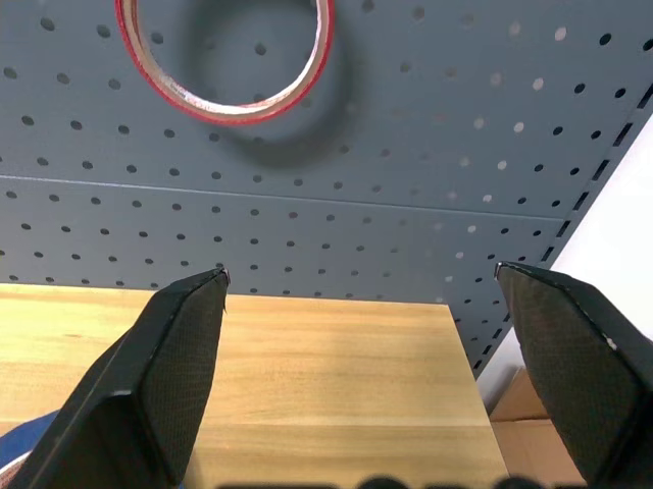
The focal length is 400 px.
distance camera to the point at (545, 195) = 25.7 cm
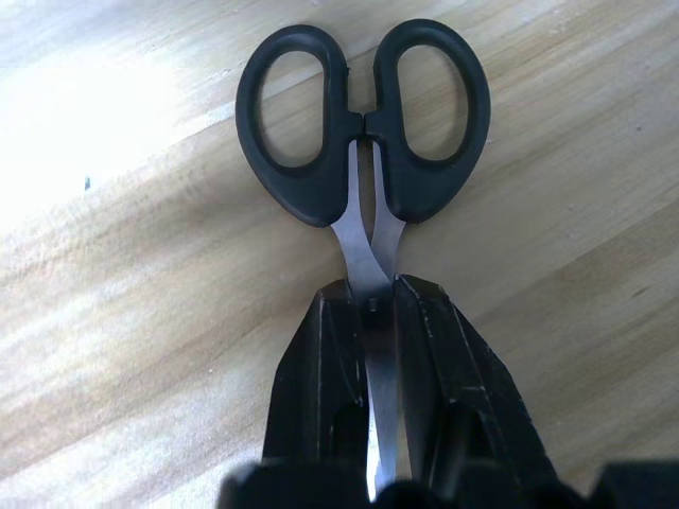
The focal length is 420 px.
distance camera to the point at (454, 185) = 11.0 cm
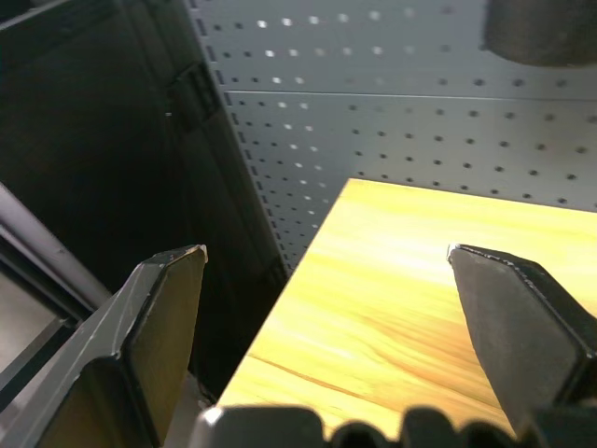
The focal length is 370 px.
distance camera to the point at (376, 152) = 34.8 cm
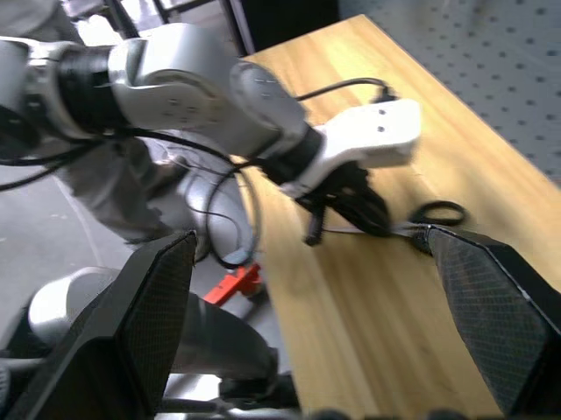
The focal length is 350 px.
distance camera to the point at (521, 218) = 31.0 cm
